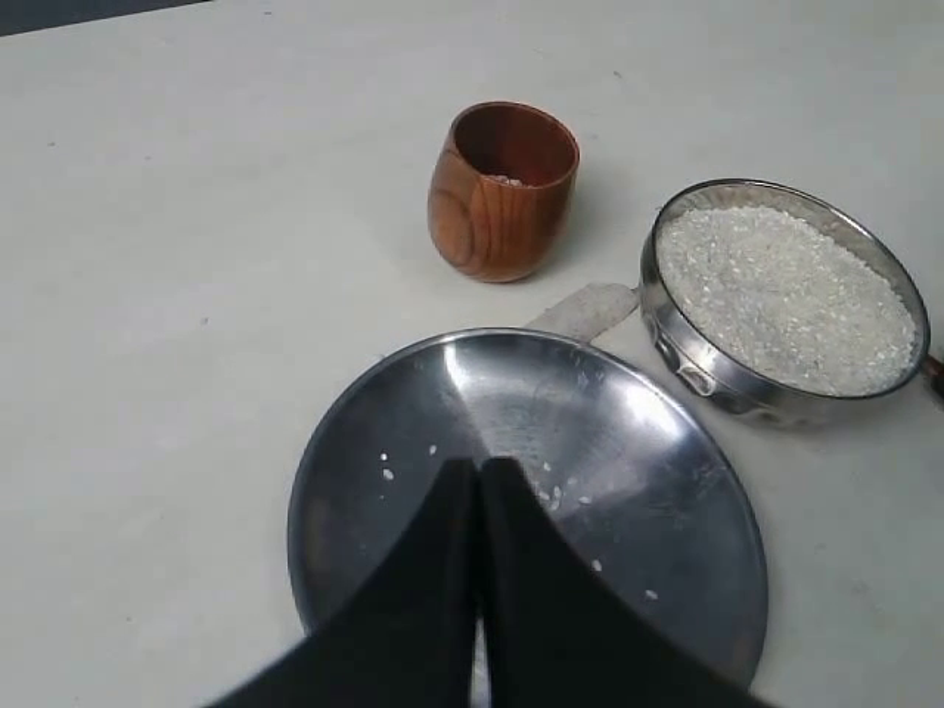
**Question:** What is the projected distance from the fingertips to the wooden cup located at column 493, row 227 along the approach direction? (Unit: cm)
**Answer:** 24.8

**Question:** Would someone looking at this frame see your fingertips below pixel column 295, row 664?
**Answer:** no

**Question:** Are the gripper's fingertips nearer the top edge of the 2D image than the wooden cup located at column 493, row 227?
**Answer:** no

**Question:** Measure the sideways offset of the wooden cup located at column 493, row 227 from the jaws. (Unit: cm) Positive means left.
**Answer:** -1.0

